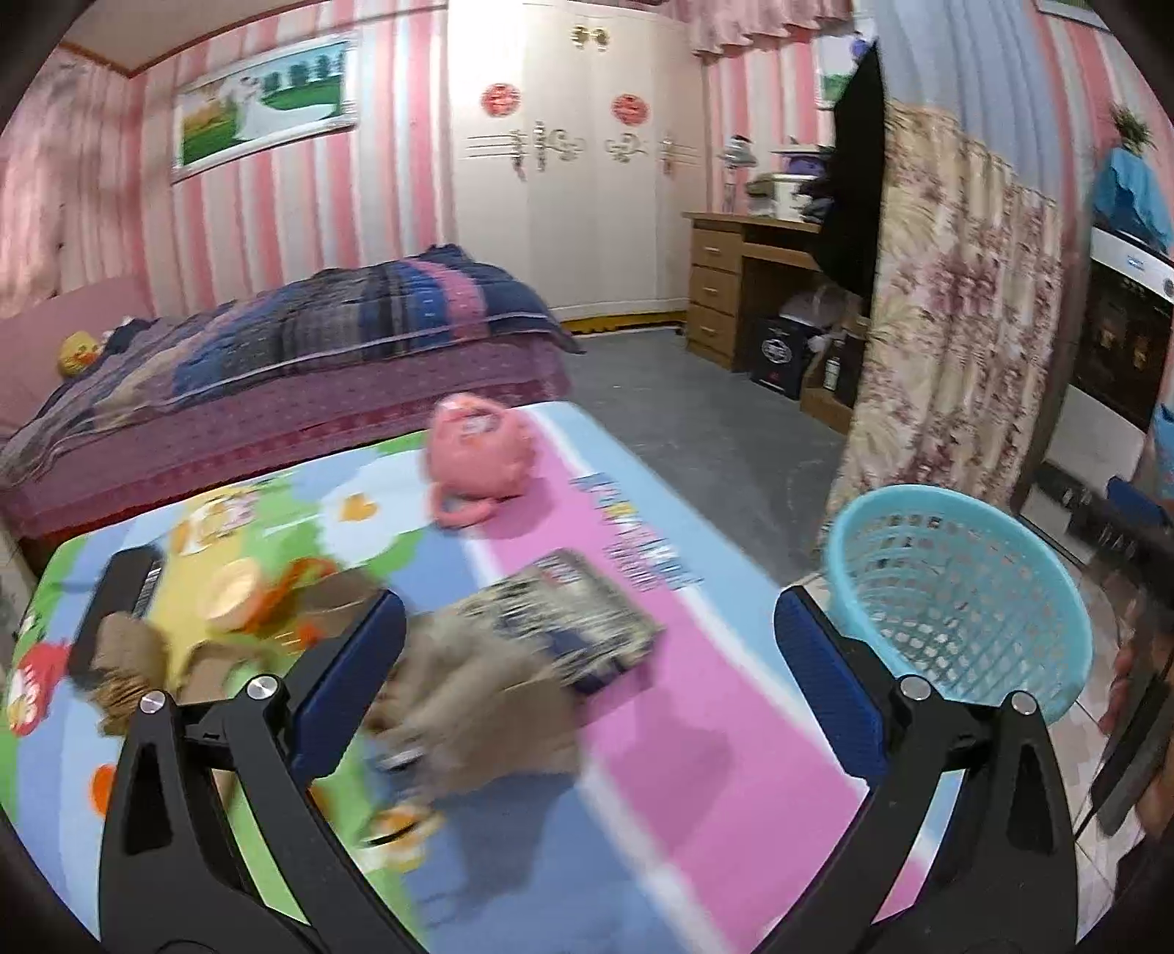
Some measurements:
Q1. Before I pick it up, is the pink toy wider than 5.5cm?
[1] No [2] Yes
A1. 2

